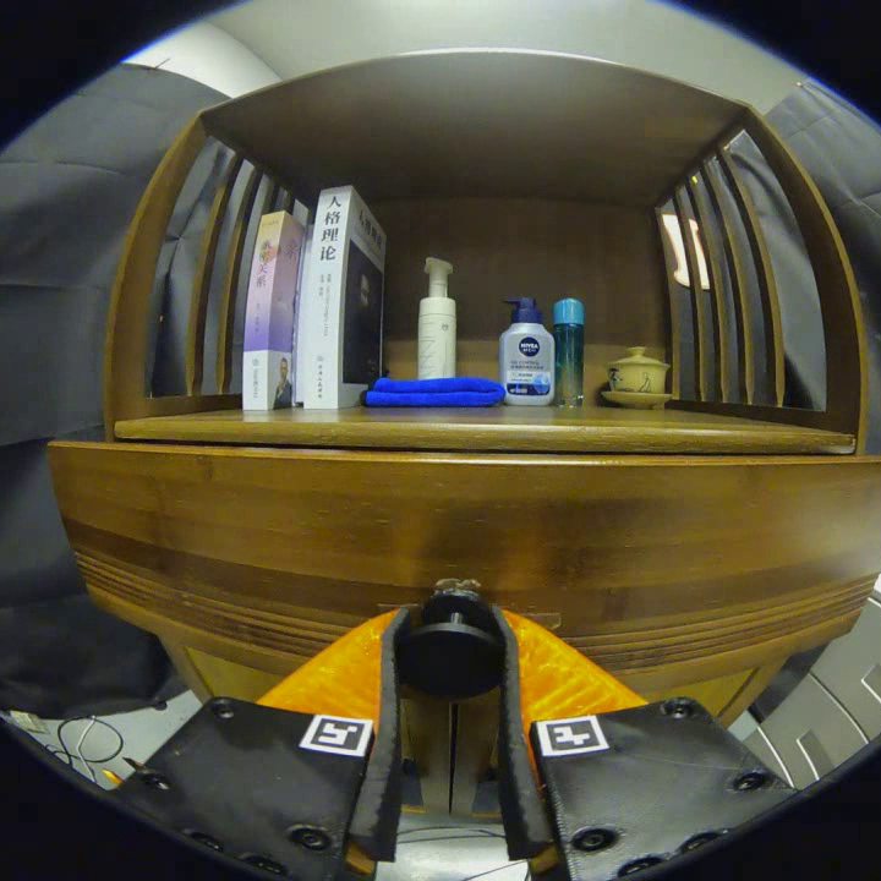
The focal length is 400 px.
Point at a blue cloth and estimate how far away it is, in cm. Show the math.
Position in the image: (463, 389)
Endpoints: (367, 392), (504, 392)
Size in pixels = 504 - 367 = 137 px
Real size ≈ 13.4 cm
Depth = focal length × real size / size in pixels = 400 × 13.4 / 137 = 39.1 cm
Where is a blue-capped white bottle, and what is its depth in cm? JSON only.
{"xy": [527, 340], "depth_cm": 42.3}
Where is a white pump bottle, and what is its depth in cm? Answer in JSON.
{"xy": [434, 316], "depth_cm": 42.8}
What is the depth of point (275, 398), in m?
0.361
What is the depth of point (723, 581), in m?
0.160
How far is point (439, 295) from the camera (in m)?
0.437
